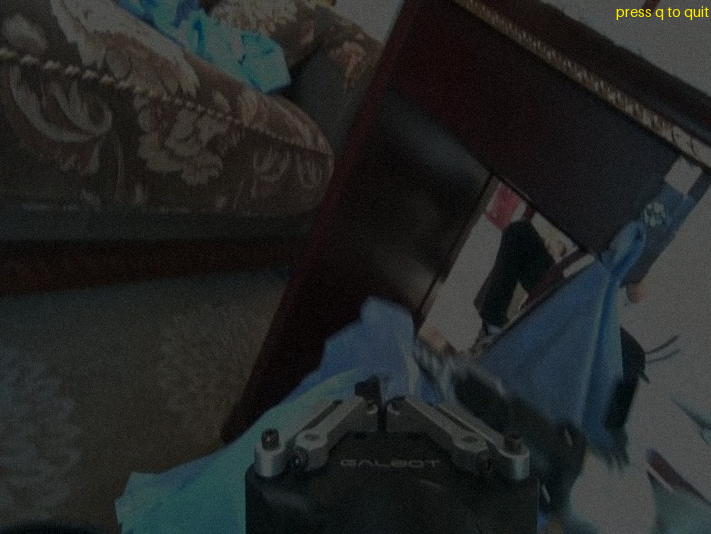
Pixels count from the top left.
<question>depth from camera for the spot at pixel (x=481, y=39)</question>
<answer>53.9 centimeters</answer>
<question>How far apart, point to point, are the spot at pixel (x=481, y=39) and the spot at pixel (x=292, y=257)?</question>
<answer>90.6 centimeters</answer>
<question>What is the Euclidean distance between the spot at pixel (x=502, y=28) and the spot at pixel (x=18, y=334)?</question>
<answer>96.5 centimeters</answer>
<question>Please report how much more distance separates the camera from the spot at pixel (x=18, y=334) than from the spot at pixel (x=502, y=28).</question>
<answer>18.5 centimeters</answer>
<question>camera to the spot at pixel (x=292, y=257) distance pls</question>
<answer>130.8 centimeters</answer>
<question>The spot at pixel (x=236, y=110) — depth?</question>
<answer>82.1 centimeters</answer>
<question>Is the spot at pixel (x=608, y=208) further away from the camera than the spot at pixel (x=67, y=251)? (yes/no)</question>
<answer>no</answer>
